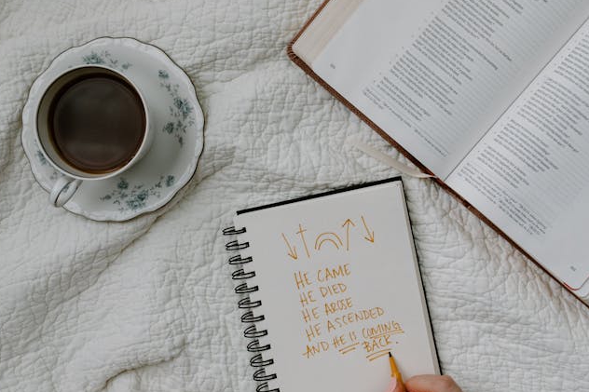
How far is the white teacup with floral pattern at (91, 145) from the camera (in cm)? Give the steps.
Edge pixels: (64, 72), (64, 204)
True size ≈ 13.6 cm
Size in the image = 204 − 72 = 132 px
Focal length ≈ 610 px
Depth = focal length × true size / size in the image = 610 × 13.6 / 132 = 62.8 cm
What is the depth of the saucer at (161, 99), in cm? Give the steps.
Edge pixels: (109, 37), (109, 221)
True size ≈ 20.8 cm
Size in the image = 221 − 37 = 184 px
Depth = focal length × true size / size in the image = 610 × 20.8 / 184 = 69.0 cm
